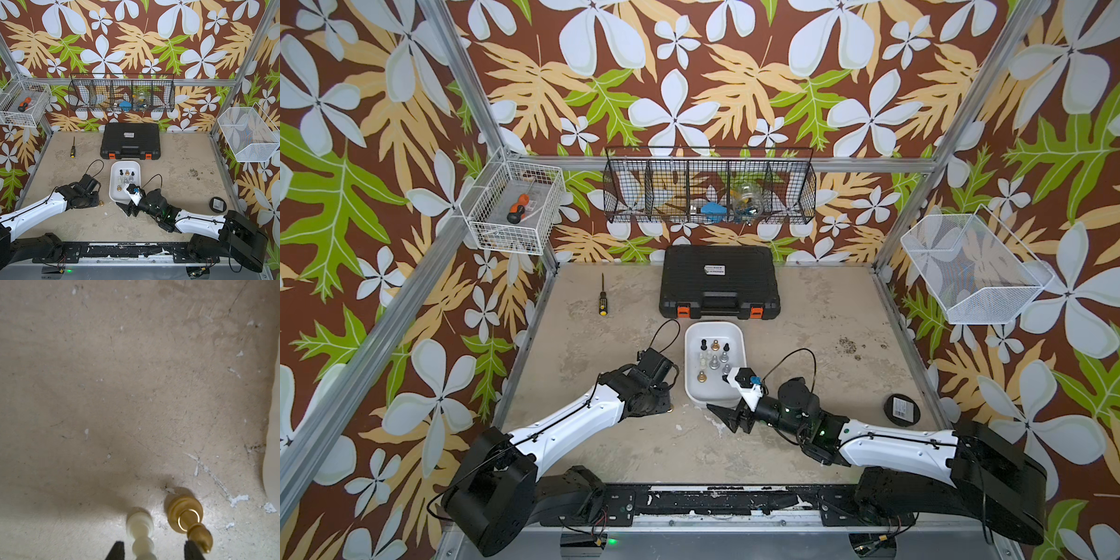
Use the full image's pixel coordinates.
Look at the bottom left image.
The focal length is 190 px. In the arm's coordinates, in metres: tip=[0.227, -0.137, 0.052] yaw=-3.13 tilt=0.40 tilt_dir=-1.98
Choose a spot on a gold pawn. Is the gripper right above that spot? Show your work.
Gold pawn: at (183, 513)
Where the gripper would land: (147, 516)
Error right in the image ~ 0.023 m
Error up in the image ~ 0.004 m
Image right, in the arm's axes = (cos(yaw), sin(yaw)) = (cos(-3.13), sin(-3.13)) = (-1.000, -0.012)
Image up, in the arm's axes = (-sin(yaw), cos(yaw)) = (0.012, -1.000)
Move = error right * image right + error up * image up = 0.023 * (-1.000, -0.012) + 0.004 * (0.012, -1.000) = (-0.023, -0.004) m
Target = tip + move = (0.227, -0.137) + (-0.023, -0.004) = (0.204, -0.141) m
Length of the move = sqrt((-0.023)**2 + (-0.004)**2) = 0.023 m
Lined up (within 0.02 m)? 0.023 >= 0.02, so no
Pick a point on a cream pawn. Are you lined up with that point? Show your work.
Cream pawn: at (140, 520)
Where the gripper would land: (147, 516)
Error right in the image ~ -0.005 m
Error up in the image ~ -0.001 m
Image right, in the arm's axes = (cos(yaw), sin(yaw)) = (cos(-3.13), sin(-3.13)) = (-1.000, -0.012)
Image up, in the arm's axes = (-sin(yaw), cos(yaw)) = (0.012, -1.000)
Move = error right * image right + error up * image up = -0.005 * (-1.000, -0.012) + (-0.001) * (0.012, -1.000) = (0.005, 0.001) m
Target = tip + move = (0.227, -0.137) + (0.005, 0.001) = (0.232, -0.136) m
Length of the move = sqrt(0.005**2 + 0.001**2) = 0.005 m
Lined up (within 0.02 m)? 0.005 < 0.02, so yes
